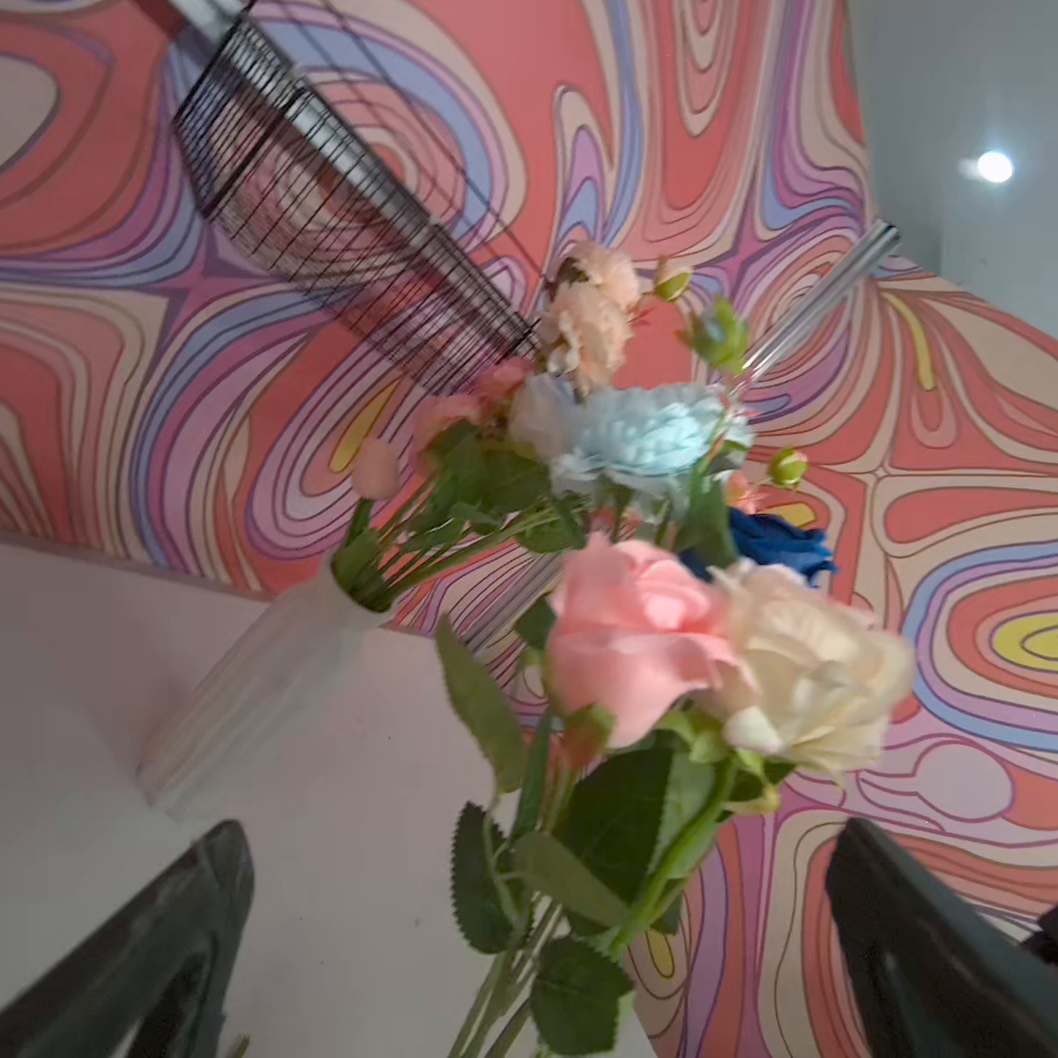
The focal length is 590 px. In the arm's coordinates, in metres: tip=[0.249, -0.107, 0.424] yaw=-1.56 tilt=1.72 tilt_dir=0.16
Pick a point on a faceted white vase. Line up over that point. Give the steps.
Faceted white vase: at (291, 659)
Going straight down, the gripper lands: below the picture
Error right in the picture ≈ -0.036 m
Error up in the picture ≈ 0.321 m
Picture right, in the arm's axes = (cos(yaw), sin(yaw)) = (cos(-1.56), sin(-1.56)) = (0.011, -1.000)
Picture up, in the arm's axes = (-sin(yaw), cos(yaw)) = (1.000, 0.011)
Move = error right · picture right + error up · picture up = -0.036 · (0.011, -1.000) + 0.321 · (1.000, 0.011) = (0.321, 0.040) m
Target = tip + move = (0.249, -0.107) + (0.321, 0.040) = (0.570, -0.067) m
Length of the move = √(0.321² + 0.040²) = 0.323 m
Already lined up (within 0.02 m)? 0.323 ≥ 0.02, so no
